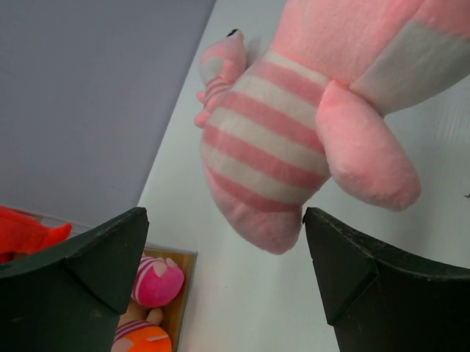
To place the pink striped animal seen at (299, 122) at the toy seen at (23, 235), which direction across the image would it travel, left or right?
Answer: left
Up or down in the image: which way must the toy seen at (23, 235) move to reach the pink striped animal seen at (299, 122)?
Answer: up
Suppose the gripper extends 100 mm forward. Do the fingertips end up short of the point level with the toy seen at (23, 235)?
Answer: no
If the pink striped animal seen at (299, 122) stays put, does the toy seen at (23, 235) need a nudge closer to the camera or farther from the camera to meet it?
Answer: closer
